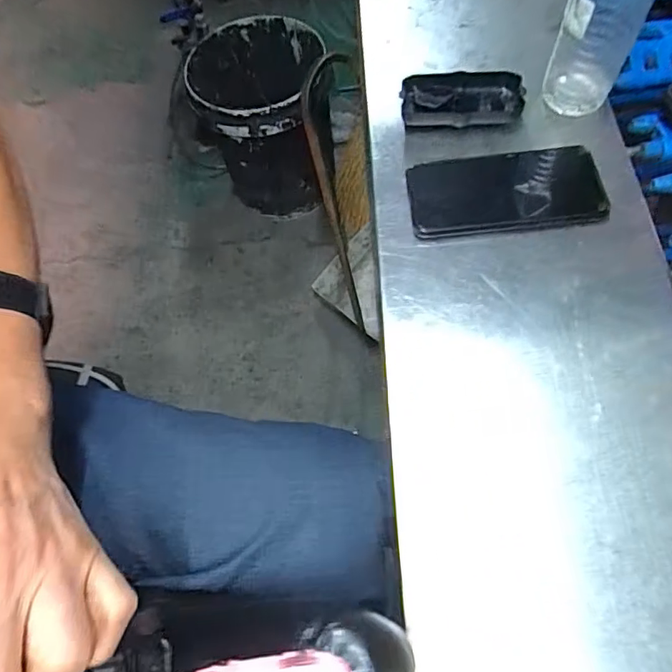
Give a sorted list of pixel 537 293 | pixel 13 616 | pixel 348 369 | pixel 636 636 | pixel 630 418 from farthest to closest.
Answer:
pixel 348 369 → pixel 537 293 → pixel 630 418 → pixel 636 636 → pixel 13 616

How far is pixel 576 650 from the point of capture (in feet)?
1.024

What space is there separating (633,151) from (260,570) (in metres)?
0.521

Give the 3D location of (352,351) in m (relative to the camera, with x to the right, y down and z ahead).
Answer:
(0.037, 0.035, 1.170)

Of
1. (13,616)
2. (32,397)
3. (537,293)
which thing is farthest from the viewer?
(537,293)

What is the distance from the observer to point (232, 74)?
123.2 centimetres

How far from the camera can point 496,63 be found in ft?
1.723

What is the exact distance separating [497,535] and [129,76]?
1.790 metres

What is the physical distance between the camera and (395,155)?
49.6 centimetres

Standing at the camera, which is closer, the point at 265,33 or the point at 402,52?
the point at 402,52

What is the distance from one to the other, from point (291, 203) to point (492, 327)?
1028 millimetres

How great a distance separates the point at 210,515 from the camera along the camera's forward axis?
31.4cm

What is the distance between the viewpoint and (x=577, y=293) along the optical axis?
1.347ft

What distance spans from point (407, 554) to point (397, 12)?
0.571m

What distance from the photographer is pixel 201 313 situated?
4.278 ft

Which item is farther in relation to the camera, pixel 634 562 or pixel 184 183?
pixel 184 183

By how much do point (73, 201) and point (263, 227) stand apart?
0.554m

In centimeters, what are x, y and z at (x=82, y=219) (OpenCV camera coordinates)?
(-69.7, -32.2, 142.1)

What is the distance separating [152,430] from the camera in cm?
34.4

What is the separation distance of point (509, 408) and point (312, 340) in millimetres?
849

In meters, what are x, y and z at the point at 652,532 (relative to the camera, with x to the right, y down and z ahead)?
(0.204, 0.126, 0.332)

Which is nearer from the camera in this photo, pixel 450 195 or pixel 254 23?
pixel 450 195

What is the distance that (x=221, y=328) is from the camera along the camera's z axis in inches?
50.61
